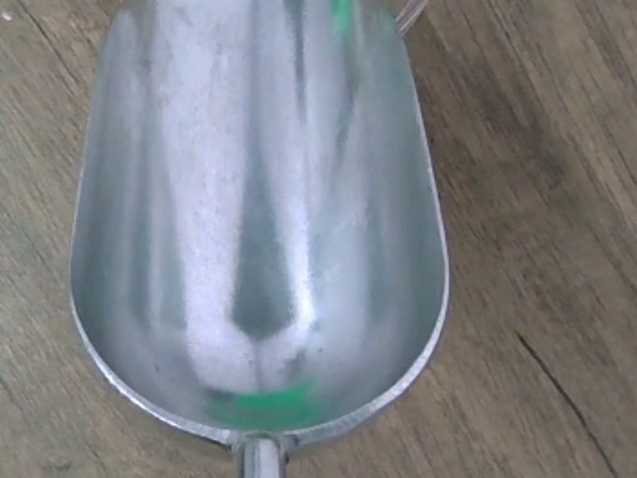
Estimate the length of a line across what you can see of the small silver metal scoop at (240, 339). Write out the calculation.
Actual span ≈ 5.0 cm
Edges: (85, 339), (437, 339)
Span in the image = 437 - 85 = 352 px
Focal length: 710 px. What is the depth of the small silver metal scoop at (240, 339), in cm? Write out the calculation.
Distance from the camera = focal length · actual span / span in the image = 710 · 5.0 / 352 = 10.1 cm
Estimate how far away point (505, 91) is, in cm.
22.9
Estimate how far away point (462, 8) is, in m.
0.226
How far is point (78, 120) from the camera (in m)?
0.223
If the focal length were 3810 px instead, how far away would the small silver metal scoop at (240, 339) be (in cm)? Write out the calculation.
Distance from the camera = focal length · actual span / span in the image = 3810 · 5.0 / 352 = 54.1 cm
